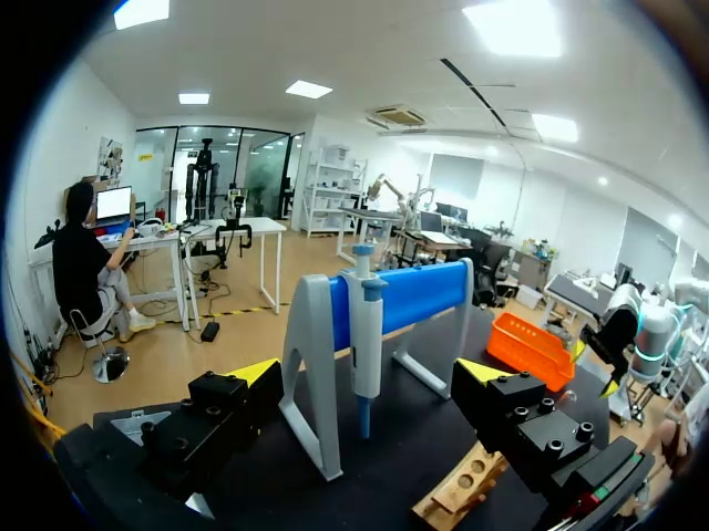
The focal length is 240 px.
Prompt: Quick one: point x=310, y=159 nearer the lens than point x=244, y=254?
Response: No.

Prompt: Work out which of point x=284, y=419 and point x=493, y=152 is closer to the camera.
Response: Point x=284, y=419.

Prompt: What's the distance from my viewpoint to point x=301, y=253?
Response: 344cm.

Prompt: Depth estimate for point x=206, y=184, please.
Response: 215cm.

Prompt: What's the camera's distance to point x=264, y=164?
Response: 478cm.

Prompt: Report the point-to-point distance between point x=244, y=254 and point x=310, y=159.
Response: 243cm.

Prompt: what's the real distance point x=493, y=152 to point x=301, y=253
Response: 419cm.

